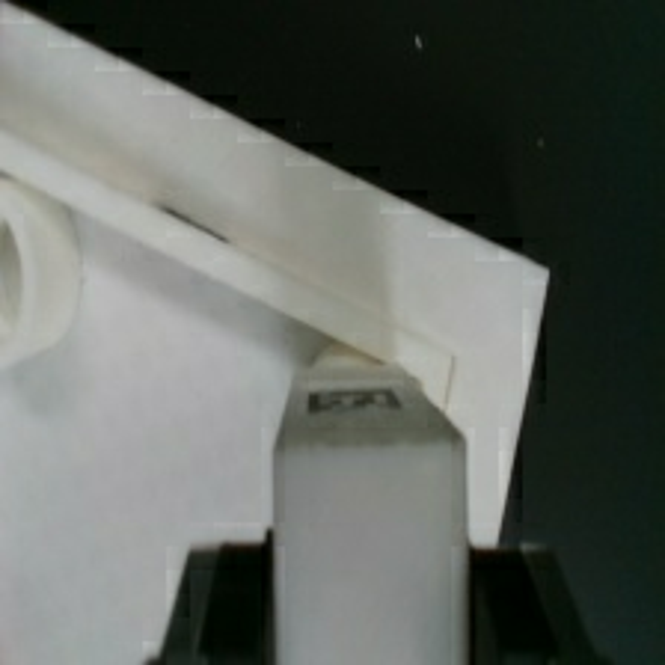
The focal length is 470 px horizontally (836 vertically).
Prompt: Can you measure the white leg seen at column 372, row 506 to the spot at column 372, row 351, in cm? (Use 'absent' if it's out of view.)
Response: 7.1 centimetres

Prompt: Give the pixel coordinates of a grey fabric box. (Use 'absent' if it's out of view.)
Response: absent

